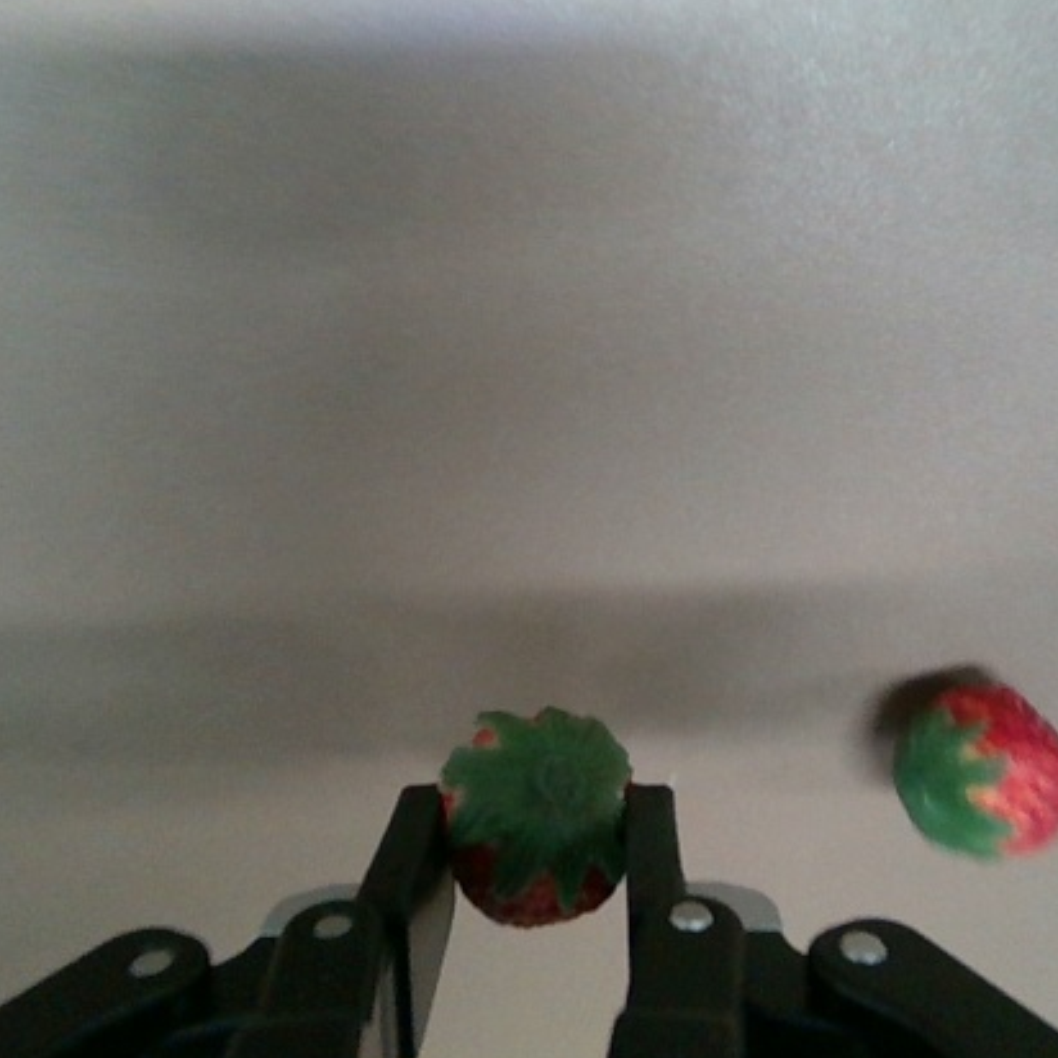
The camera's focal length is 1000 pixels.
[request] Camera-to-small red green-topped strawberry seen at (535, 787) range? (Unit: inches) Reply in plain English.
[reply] Estimated at 5.6 in.
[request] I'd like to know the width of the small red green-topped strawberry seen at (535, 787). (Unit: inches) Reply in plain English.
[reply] It's about 1.0 in across.
